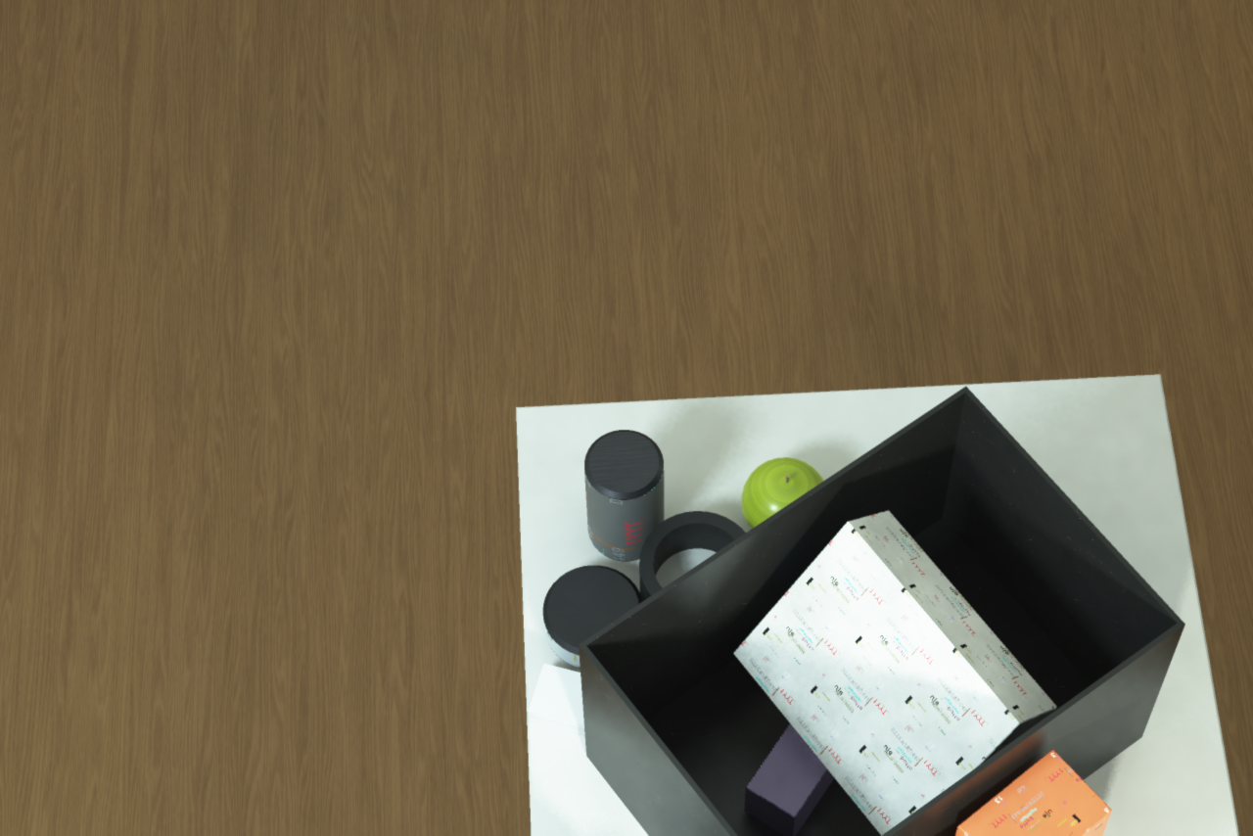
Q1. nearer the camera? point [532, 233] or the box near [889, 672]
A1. box near [889, 672]

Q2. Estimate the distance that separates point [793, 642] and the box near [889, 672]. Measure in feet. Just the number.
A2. 0.3

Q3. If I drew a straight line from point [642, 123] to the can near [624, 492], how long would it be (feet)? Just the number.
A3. 4.2

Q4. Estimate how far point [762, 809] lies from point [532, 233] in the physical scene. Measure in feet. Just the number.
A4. 4.3

